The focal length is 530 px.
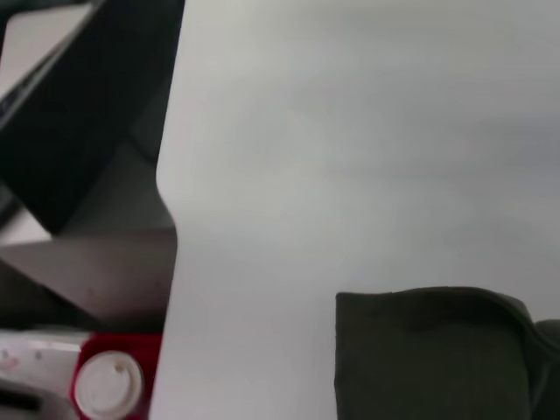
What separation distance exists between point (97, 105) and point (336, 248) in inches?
15.68

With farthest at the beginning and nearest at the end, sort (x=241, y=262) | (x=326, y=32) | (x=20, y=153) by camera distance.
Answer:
(x=20, y=153), (x=326, y=32), (x=241, y=262)

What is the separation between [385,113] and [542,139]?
10.7cm

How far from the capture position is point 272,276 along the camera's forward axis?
0.342 metres

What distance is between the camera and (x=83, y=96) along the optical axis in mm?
600

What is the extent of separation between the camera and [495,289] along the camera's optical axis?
1.048ft

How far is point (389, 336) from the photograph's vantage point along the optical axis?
31.1cm

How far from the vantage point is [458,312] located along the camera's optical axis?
1.021 ft

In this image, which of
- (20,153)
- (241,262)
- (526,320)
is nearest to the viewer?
(526,320)

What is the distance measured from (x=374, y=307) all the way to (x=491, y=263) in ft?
0.254

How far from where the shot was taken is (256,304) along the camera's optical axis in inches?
13.14

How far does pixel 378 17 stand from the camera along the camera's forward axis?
16.97 inches

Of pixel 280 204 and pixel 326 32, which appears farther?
pixel 326 32

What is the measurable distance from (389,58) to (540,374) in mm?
247

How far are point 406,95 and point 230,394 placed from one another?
0.243m

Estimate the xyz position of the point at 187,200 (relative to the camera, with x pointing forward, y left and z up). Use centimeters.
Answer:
(37.0, 6.8, 0.8)

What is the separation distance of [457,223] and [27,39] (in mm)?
593

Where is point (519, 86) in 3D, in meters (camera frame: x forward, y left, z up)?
(0.388, -0.170, 0.091)

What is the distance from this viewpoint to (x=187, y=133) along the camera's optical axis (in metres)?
0.396

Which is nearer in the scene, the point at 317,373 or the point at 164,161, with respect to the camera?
the point at 317,373

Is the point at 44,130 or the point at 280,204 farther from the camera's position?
the point at 44,130

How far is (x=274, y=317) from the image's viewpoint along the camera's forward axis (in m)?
0.330

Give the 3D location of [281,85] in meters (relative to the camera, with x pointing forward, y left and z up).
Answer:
(0.410, 0.003, 0.098)
